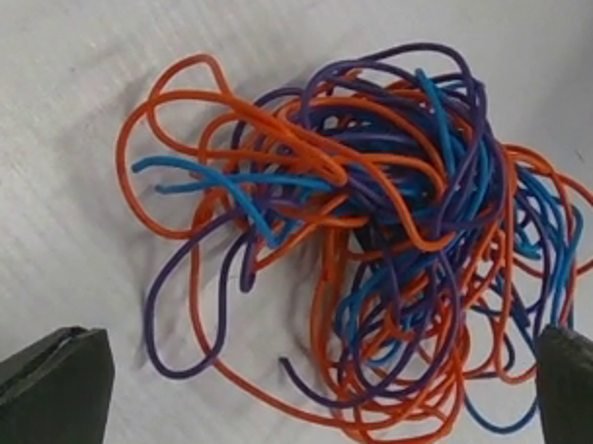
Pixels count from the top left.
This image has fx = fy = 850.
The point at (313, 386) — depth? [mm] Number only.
226
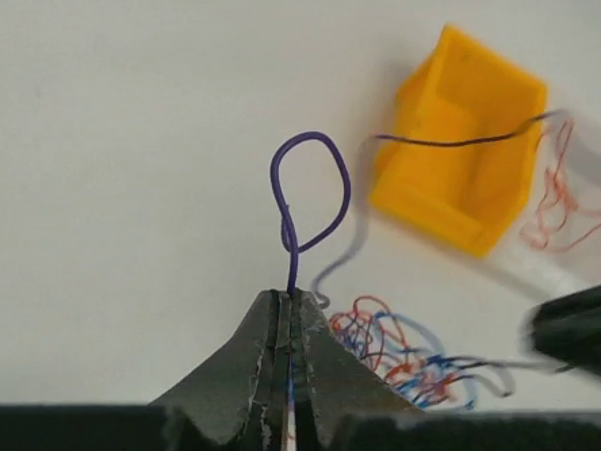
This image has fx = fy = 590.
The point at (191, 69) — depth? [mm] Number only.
530
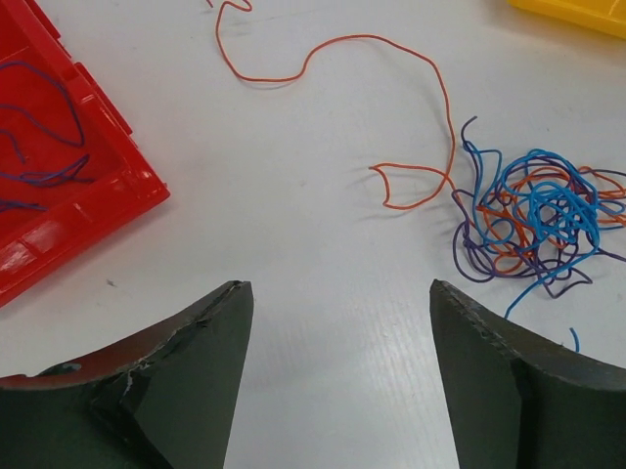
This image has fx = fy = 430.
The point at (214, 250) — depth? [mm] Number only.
275
